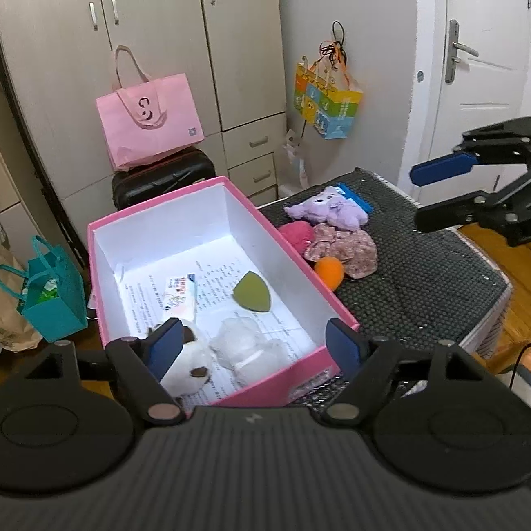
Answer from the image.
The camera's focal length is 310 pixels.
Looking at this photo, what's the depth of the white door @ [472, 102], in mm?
812 millimetres
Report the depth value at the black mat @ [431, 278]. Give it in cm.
39.2 centimetres
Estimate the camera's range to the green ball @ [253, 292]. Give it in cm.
38.5 centimetres
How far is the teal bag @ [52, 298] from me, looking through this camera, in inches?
31.3 inches
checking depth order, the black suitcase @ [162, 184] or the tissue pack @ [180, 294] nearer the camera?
the tissue pack
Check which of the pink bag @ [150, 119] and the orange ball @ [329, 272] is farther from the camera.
the pink bag
